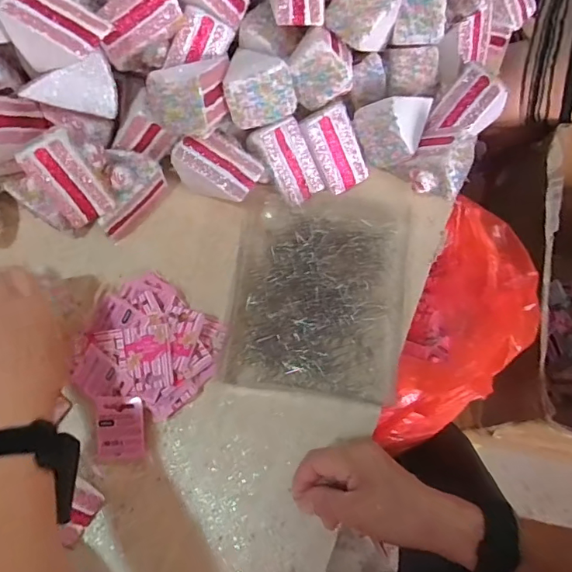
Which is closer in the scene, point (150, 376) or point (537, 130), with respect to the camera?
point (150, 376)

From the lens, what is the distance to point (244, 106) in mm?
487

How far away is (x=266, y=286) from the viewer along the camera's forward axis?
518 millimetres

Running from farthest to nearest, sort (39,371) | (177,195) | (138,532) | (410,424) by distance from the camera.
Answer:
(410,424)
(177,195)
(138,532)
(39,371)

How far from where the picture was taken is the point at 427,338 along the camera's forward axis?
2.297 feet

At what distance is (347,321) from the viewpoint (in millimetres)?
505

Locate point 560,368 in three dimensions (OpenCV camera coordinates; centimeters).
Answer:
(81.5, 24.4, 141.6)

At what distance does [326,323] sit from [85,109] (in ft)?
1.087

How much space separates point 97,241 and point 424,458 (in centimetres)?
58.4

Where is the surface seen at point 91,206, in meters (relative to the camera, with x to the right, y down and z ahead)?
(-0.198, -0.082, 0.484)

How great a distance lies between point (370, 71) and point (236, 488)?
474mm

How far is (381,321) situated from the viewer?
19.91 inches

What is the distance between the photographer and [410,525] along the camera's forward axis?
1.168ft

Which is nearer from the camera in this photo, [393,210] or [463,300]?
[393,210]

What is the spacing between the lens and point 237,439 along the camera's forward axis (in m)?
0.475

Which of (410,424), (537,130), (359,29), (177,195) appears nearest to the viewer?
(359,29)

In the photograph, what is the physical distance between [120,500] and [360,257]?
0.346 meters

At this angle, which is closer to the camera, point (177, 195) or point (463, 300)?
point (177, 195)

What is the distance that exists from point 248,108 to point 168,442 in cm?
34.7

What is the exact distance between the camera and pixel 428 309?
2.269 ft

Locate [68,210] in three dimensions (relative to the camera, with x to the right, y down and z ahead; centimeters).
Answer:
(-22.1, -7.7, 48.3)

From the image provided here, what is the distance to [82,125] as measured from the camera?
1.644 feet

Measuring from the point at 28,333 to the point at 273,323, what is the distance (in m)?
0.228
